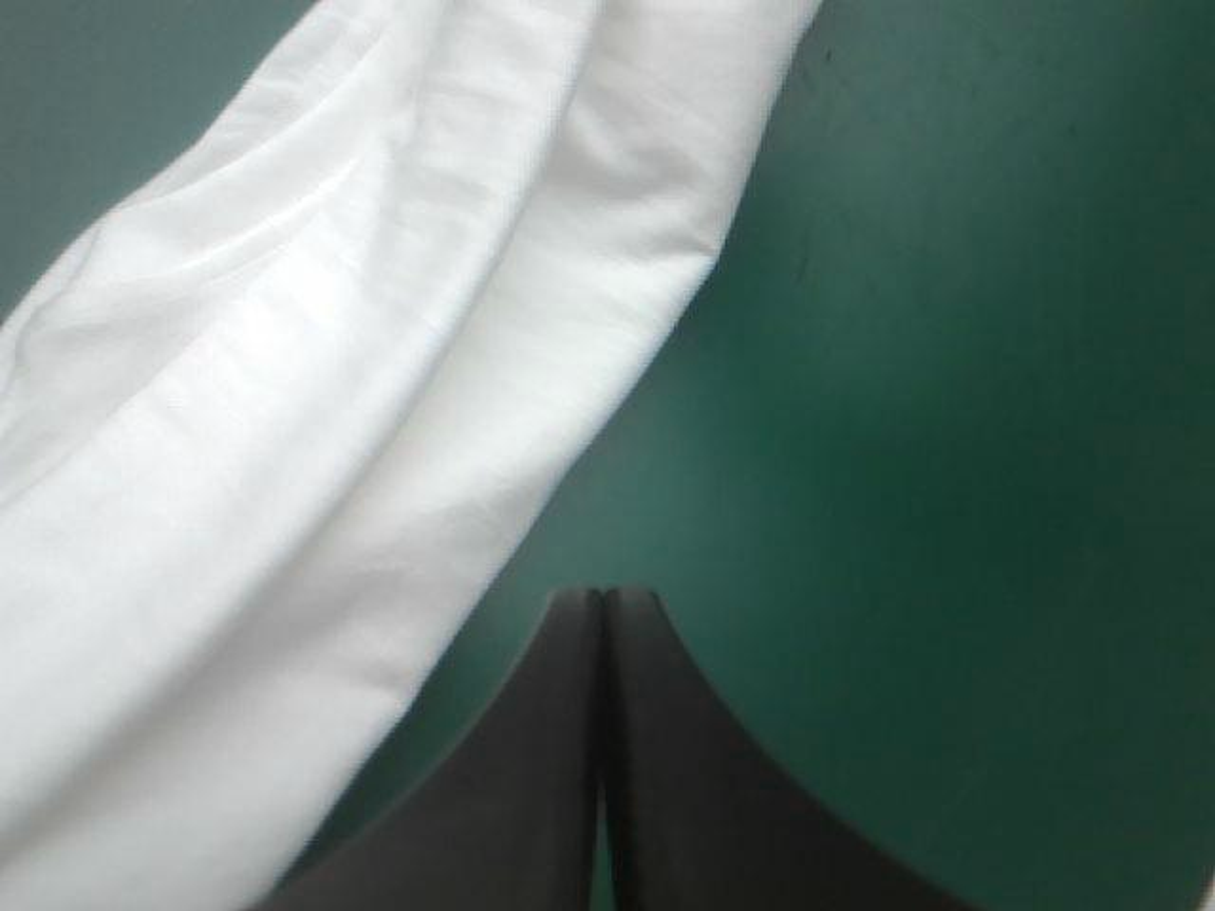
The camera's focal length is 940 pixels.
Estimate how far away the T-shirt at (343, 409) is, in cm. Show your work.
Actual span ≈ 14.2 cm
Endpoints: (87, 230), (523, 534)
Span in pixels = sqrt((523 - 87)^2 + (534 - 230)^2) = 532 px
Distance from the camera = focal length * actual span / span in pixels = 940 * 14.2 / 532 = 25.1 cm
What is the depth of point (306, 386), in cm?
25.5
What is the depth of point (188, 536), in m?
0.24
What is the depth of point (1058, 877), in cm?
28.7
